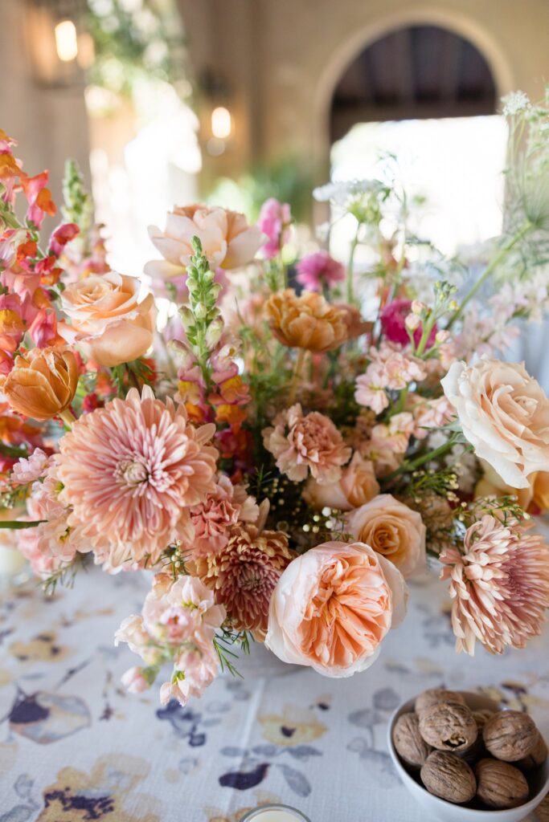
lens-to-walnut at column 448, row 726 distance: 19.5 in
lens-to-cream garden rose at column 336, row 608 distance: 18.6 in
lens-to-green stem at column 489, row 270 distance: 24.5 in
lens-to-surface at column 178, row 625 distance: 16.3 in
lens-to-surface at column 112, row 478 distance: 17.1 in
